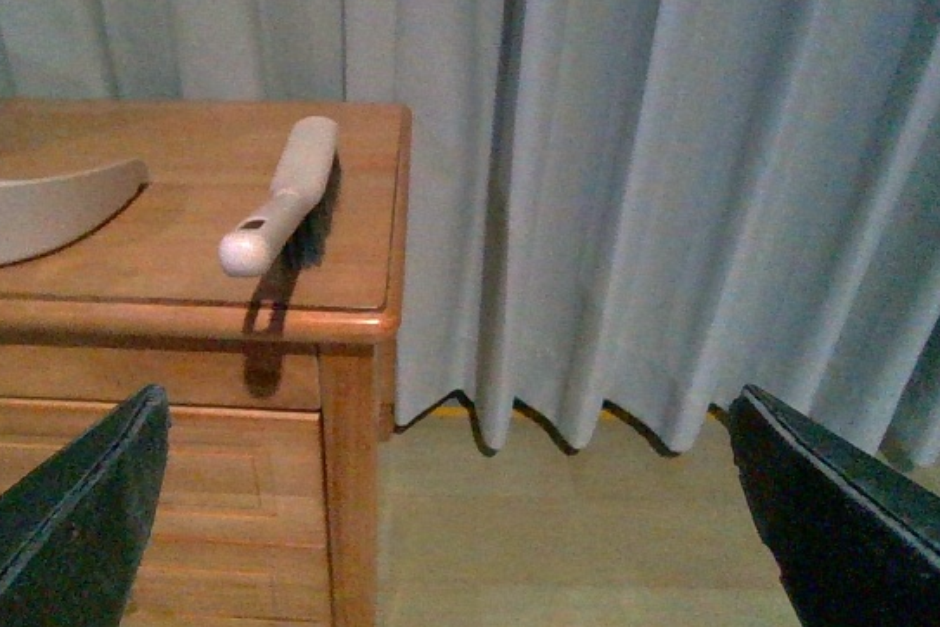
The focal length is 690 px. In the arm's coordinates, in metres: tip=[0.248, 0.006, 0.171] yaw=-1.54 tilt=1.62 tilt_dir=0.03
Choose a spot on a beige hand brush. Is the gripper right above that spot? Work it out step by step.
Beige hand brush: pixel (281, 196)
Spot straight below the gripper: below the picture
Error right in the picture ≈ -0.071 m
Error up in the picture ≈ 0.289 m
Picture right, in the arm's axes = (cos(yaw), sin(yaw)) = (cos(-1.54), sin(-1.54)) = (0.031, -1.000)
Picture up, in the arm's axes = (-sin(yaw), cos(yaw)) = (1.000, 0.031)
Move = error right × picture right + error up × picture up = -0.071 × (0.031, -1.000) + 0.289 × (1.000, 0.031) = (0.287, 0.080) m
New position = tip + move = (0.248, 0.006) + (0.287, 0.080) = (0.535, 0.086) m
Distance to move = √(0.287² + 0.080²) = 0.298 m
Lined up (within 0.02 m)? 0.298 ≥ 0.02, so no
